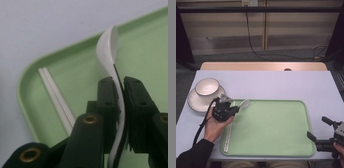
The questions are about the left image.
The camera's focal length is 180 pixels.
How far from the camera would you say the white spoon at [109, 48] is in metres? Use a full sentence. Seen from the camera, the white spoon at [109, 48] lies at a depth of 0.133 m.
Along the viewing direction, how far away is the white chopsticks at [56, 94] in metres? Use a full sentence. From the viewpoint of this photo, the white chopsticks at [56, 94] is 0.157 m away.
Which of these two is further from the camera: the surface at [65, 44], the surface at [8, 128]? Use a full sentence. In terms of distance to the camera, between the surface at [65, 44] and the surface at [8, 128] the larger belongs to the surface at [65, 44].
